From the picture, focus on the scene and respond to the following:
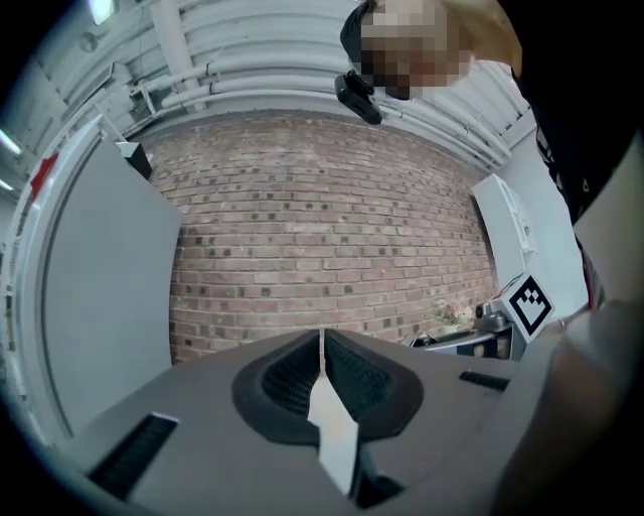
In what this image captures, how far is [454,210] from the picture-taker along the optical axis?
3.354ft

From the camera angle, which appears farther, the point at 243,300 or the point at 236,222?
the point at 236,222

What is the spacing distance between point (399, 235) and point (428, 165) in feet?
3.036

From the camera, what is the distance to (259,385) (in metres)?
0.043

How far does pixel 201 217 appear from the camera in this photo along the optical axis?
2.253 feet

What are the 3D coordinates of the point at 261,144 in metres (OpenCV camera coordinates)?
(-0.412, -0.766, 0.869)

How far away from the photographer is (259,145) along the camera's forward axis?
2.833ft

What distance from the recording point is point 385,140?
109.9 cm

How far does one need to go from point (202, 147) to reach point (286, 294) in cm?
121.3

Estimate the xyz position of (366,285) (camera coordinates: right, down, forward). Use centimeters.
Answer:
(22.6, 14.7, 72.8)

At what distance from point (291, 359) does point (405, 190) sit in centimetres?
119.0

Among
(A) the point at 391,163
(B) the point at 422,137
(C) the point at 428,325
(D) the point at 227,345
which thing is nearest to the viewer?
(D) the point at 227,345

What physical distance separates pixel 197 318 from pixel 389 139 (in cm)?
189.3

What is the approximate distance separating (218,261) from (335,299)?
0.584 m

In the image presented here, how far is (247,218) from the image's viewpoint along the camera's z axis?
722mm

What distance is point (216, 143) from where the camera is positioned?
82.8cm

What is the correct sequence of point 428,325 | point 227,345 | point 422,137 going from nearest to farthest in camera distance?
point 227,345, point 428,325, point 422,137

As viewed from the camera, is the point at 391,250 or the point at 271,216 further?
the point at 391,250

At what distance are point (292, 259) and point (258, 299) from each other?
24.0 cm

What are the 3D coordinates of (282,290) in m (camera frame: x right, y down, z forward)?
(-0.174, 0.156, 0.660)

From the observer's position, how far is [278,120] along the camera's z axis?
0.969 metres

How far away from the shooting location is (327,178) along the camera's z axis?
861mm
